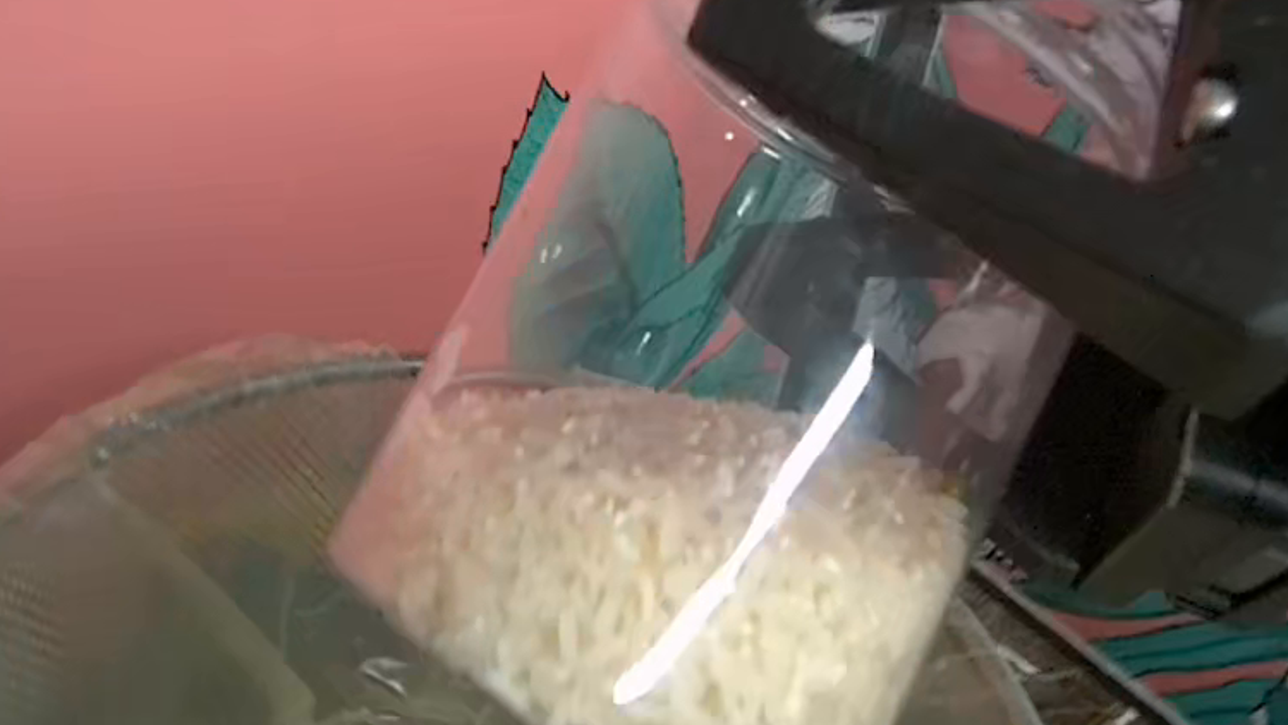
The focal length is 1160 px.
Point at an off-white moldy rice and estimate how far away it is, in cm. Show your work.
Location: (558, 509)
Edge pixels: (388, 444), (901, 701)
Span in pixels = √((901 - 388)² + (701 - 444)²) = 574 px
Actual span ≈ 7.3 cm
Depth = focal length · actual span / span in pixels = 1160 · 7.3 / 574 = 14.8 cm
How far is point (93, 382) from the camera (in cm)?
52.4
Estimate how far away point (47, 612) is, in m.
0.28
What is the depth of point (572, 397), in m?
0.15
